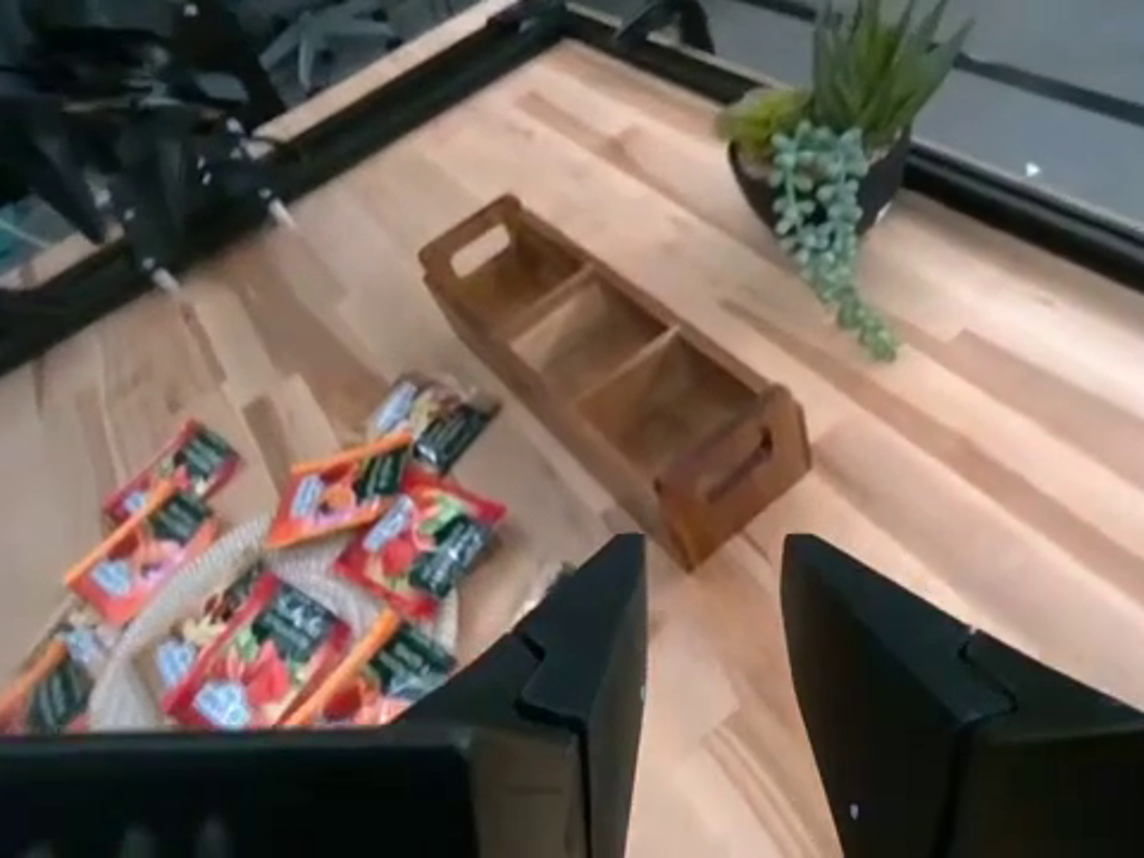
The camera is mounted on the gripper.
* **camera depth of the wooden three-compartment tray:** 39 cm
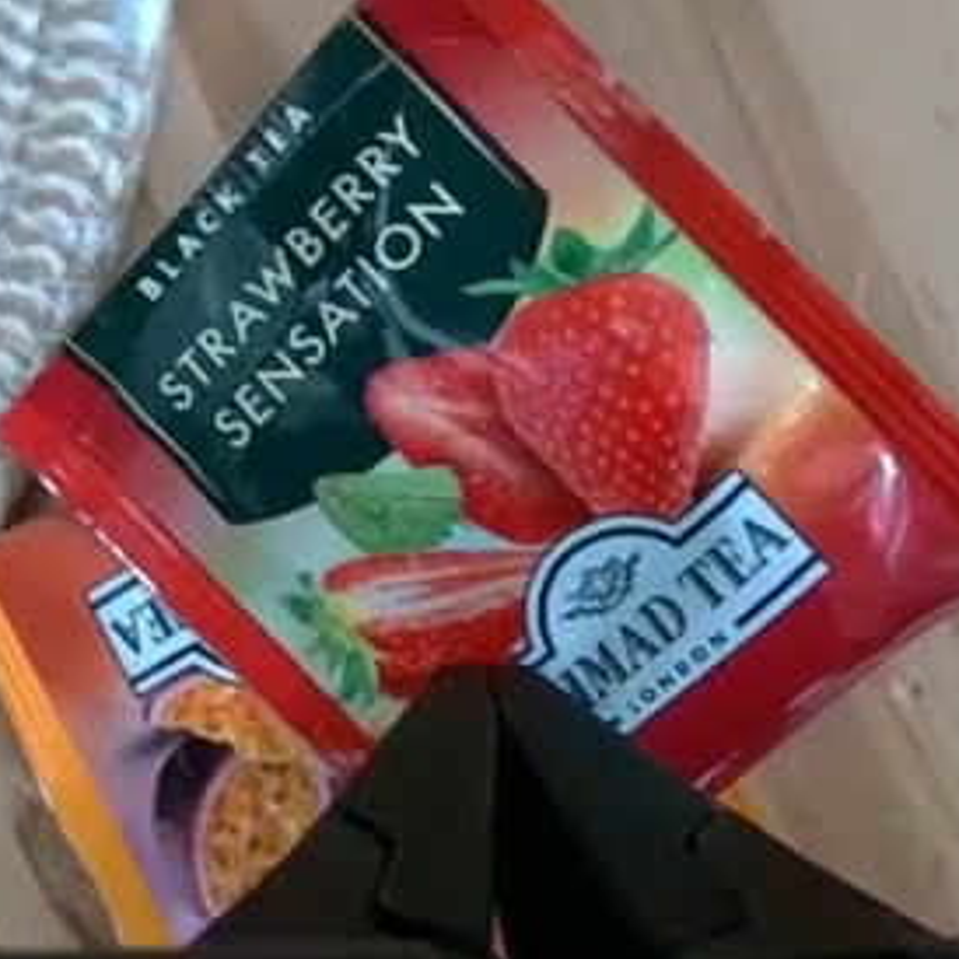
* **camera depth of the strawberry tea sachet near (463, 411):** 11 cm
